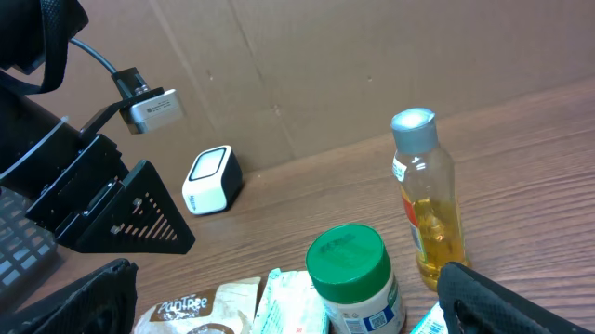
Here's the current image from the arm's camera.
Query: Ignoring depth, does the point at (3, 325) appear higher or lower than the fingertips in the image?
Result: In the image, the point at (3, 325) appears lower than the fingertips.
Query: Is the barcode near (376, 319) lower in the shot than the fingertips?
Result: Yes.
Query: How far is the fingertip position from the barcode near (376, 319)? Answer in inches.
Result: Close to 6.7 in.
